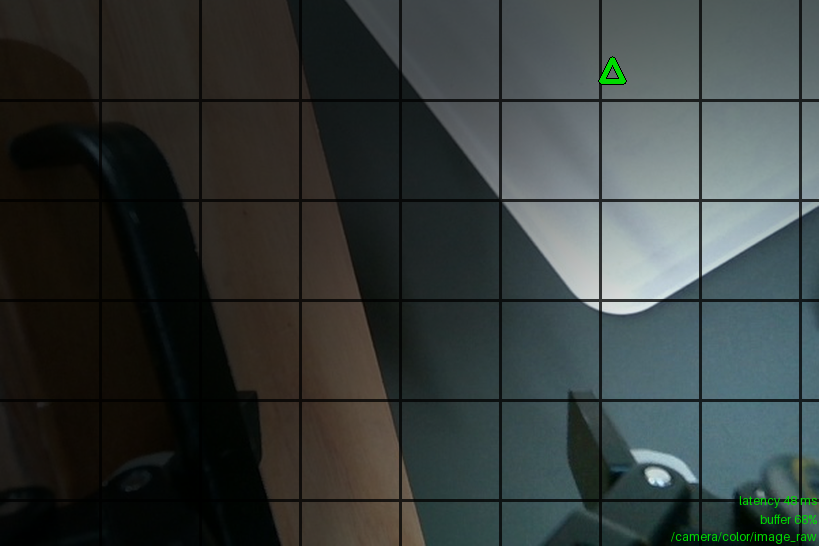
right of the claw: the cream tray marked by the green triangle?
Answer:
yep
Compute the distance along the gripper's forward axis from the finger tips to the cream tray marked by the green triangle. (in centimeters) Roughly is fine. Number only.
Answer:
17
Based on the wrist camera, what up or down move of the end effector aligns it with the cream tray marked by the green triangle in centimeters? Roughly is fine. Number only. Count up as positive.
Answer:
12
